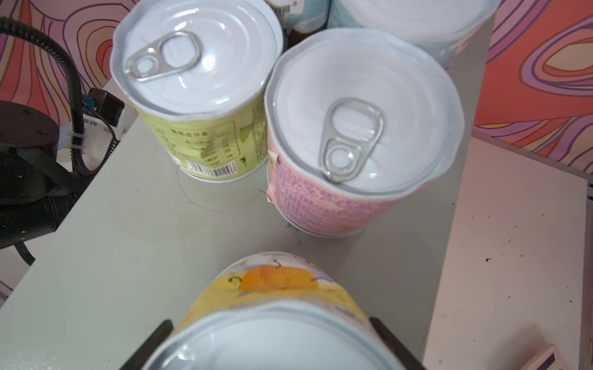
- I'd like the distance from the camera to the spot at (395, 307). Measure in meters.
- 0.132 m or so.
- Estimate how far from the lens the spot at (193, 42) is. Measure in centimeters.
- It's 10.4 cm away.
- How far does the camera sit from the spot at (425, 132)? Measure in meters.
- I'd estimate 0.098 m.
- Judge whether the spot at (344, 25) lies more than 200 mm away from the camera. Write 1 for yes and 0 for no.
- 0
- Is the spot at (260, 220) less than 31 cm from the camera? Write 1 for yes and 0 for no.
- 1
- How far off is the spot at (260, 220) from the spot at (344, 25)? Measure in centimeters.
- About 10.6 cm apart.
